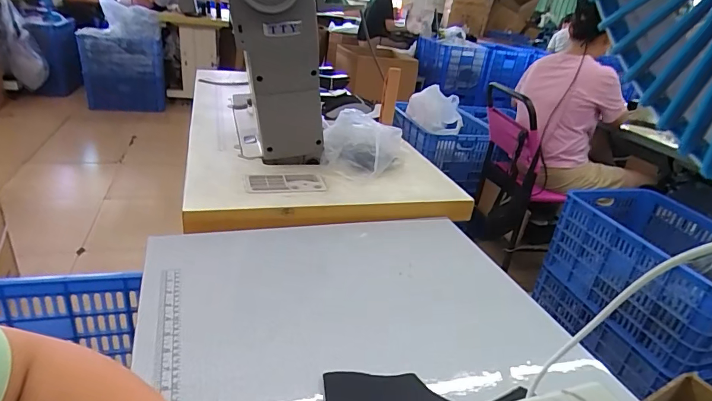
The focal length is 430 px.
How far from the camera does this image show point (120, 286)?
79.9 centimetres

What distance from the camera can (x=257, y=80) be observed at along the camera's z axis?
2.685ft

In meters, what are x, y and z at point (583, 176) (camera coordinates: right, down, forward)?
(0.968, -0.102, 1.808)

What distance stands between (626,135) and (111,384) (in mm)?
2431

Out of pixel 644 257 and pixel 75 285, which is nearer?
pixel 75 285

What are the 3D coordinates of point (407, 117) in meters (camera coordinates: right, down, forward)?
(0.268, -0.435, 2.217)

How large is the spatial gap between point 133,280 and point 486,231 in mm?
1435

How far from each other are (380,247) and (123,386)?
454mm

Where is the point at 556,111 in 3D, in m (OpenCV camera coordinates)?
(0.863, -0.382, 1.831)

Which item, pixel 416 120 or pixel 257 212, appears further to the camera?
pixel 416 120

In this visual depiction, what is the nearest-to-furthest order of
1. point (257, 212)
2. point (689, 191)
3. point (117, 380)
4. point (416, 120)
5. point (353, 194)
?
point (117, 380), point (257, 212), point (353, 194), point (689, 191), point (416, 120)

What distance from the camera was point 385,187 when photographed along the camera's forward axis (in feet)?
2.83

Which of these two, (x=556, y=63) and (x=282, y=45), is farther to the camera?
(x=556, y=63)

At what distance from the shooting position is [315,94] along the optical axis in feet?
2.91

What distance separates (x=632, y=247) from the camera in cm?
133.2

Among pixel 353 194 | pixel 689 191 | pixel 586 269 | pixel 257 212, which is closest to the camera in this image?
pixel 257 212

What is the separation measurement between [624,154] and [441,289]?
2132 millimetres

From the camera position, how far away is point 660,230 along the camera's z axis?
1647 mm

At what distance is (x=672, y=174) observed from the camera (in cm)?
183.2

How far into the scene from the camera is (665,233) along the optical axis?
1.65 metres

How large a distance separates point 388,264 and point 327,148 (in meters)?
0.36

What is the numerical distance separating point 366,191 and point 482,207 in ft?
4.77

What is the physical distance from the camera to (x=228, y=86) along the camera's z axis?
1.52 m
